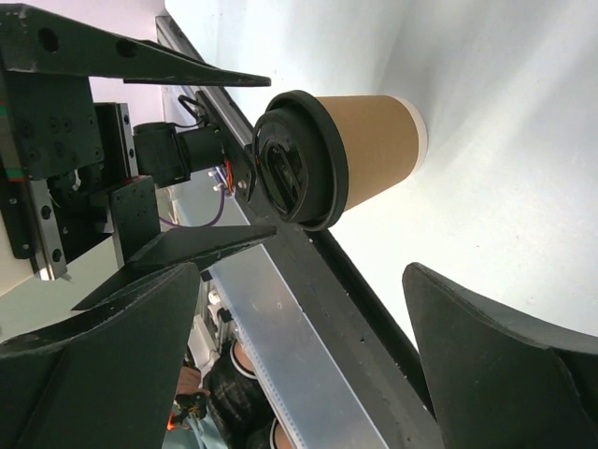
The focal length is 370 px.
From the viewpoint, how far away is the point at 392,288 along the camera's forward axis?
0.339 meters

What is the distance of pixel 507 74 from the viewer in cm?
19.6

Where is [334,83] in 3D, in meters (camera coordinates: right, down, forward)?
(0.027, -0.125, 0.317)

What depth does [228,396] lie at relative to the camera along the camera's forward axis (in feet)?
3.352

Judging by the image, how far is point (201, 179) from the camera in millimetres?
752

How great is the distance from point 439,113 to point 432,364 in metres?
0.176

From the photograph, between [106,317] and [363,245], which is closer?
[106,317]

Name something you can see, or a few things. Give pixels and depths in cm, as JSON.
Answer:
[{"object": "cup", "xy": [369, 150], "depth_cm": 21.5}]

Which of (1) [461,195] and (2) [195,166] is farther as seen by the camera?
(2) [195,166]

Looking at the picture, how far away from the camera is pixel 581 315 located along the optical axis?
20.2 cm

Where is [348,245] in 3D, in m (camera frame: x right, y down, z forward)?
(0.047, 0.019, 0.378)

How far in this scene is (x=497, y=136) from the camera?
0.211 meters

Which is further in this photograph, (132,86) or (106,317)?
(132,86)

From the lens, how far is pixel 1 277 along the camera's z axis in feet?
0.478

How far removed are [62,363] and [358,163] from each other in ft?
0.569

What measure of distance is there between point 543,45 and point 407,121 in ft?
0.270

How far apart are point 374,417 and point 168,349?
39.3 centimetres

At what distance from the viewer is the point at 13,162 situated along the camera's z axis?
138 millimetres
